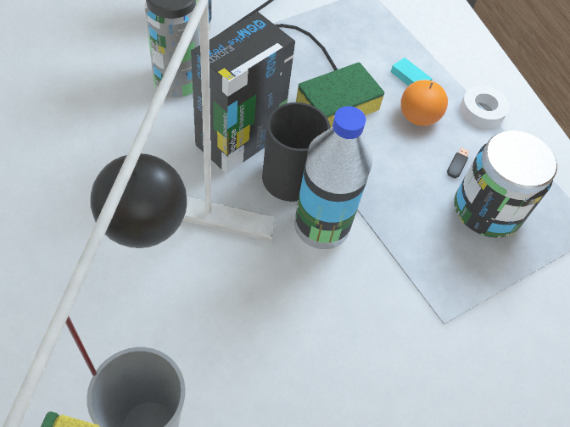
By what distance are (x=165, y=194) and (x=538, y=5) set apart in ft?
3.248

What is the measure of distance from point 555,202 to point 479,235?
0.392ft

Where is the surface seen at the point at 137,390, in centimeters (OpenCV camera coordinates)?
(-11.5, 13.9, 49.7)

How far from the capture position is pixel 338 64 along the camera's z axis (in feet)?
3.000

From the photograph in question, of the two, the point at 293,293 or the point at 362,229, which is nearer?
the point at 293,293

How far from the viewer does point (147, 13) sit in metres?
0.754

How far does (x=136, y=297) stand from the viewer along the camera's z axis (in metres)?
0.697

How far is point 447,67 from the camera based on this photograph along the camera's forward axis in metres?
0.935

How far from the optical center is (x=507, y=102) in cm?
87.6

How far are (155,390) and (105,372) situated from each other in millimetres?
65

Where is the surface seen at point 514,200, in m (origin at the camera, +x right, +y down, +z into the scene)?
(0.251, -0.014, 0.704)

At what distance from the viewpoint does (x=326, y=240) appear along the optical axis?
0.734 m

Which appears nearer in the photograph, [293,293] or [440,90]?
[293,293]

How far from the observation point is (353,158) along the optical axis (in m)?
0.627

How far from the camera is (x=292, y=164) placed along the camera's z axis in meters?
0.721

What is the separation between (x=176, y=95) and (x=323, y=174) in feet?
0.996

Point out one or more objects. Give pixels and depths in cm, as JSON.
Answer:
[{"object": "bottle", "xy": [333, 181], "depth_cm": 63.8}, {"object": "sponge", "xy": [342, 91], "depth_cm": 83.8}, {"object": "ball", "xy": [142, 202], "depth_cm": 41.4}, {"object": "block", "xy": [408, 72], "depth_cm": 89.9}]
